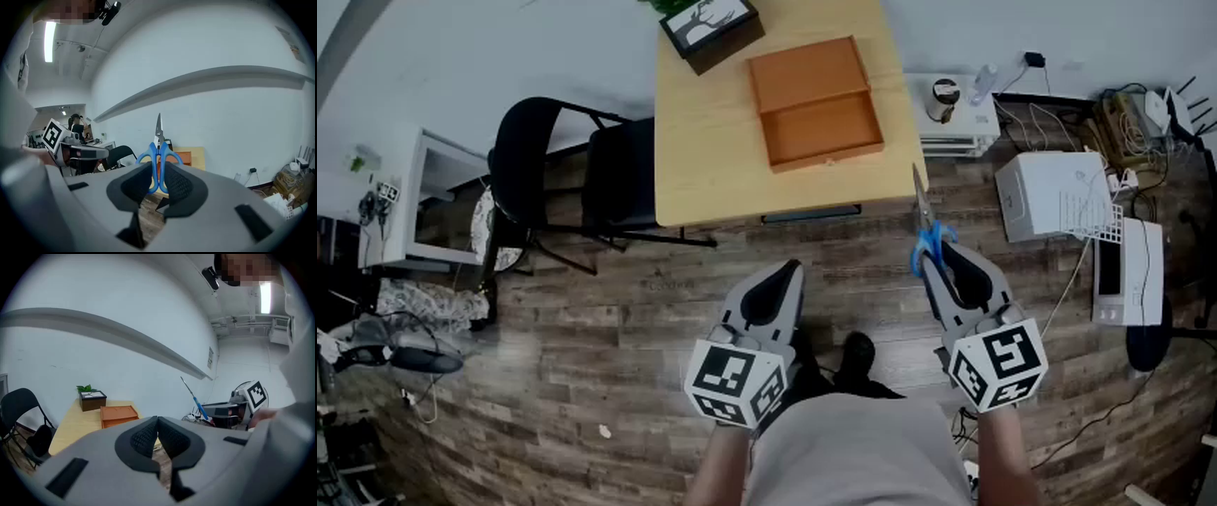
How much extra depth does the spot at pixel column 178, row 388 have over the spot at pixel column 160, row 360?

0.325 m

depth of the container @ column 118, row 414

0.450 m

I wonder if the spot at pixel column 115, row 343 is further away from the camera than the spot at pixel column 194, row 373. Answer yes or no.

no

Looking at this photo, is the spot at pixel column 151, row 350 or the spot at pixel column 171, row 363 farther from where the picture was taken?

the spot at pixel column 171, row 363

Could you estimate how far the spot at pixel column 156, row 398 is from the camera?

1.103 m

